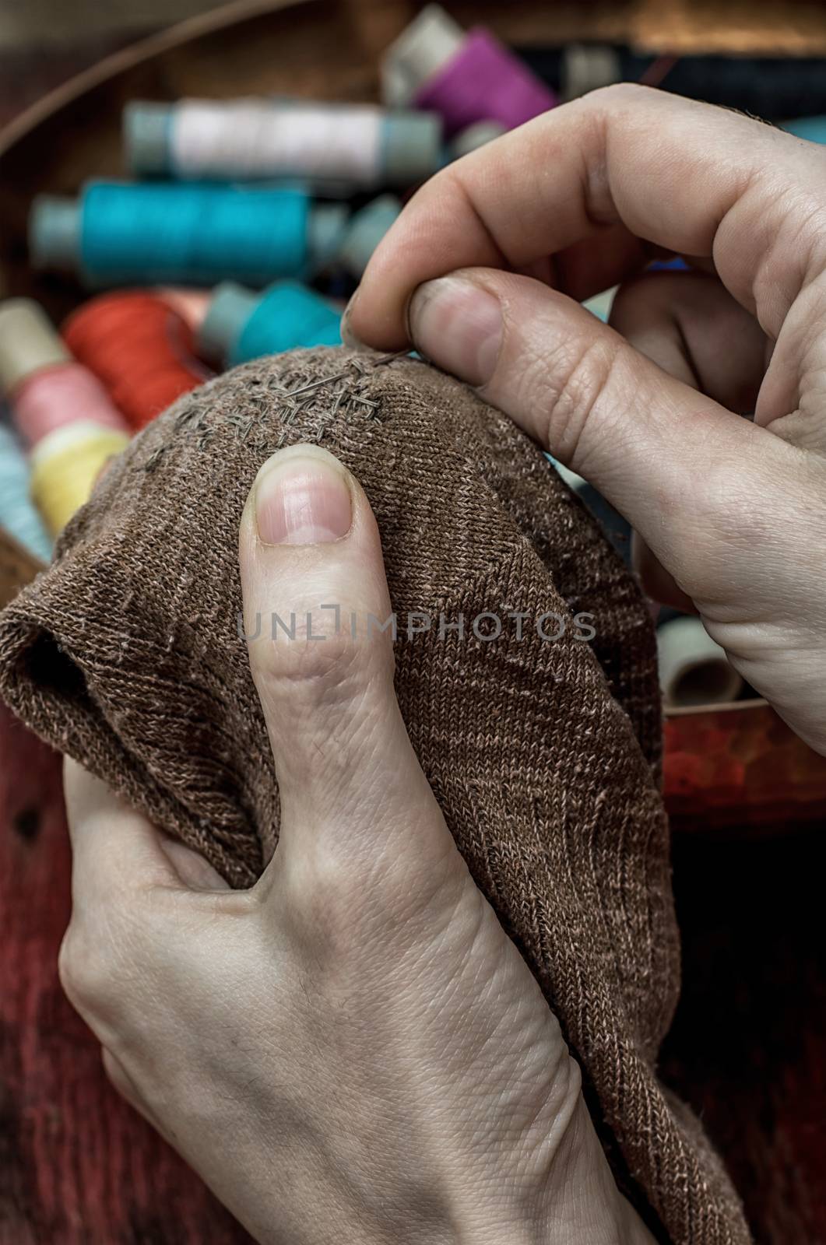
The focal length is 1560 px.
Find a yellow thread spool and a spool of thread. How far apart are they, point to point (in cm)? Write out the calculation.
Yellow thread spool: at (70, 468), depth: about 28.5 cm
Spool of thread: at (184, 234), depth: about 32.0 cm
Offset in the image plane: about 5.4 cm
Depth offset = 32.0 - 28.5 = 3.5 cm
Total distance = sqrt(offset in the image plane^2 + depth offset^2) = sqrt(5.4^2 + 3.5^2) = 6.4 cm
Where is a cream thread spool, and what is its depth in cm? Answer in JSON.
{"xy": [694, 666], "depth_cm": 24.9}
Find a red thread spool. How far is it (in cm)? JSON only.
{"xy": [136, 352], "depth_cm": 30.6}
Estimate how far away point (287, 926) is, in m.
0.186
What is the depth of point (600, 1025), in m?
0.192
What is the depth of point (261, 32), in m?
0.332
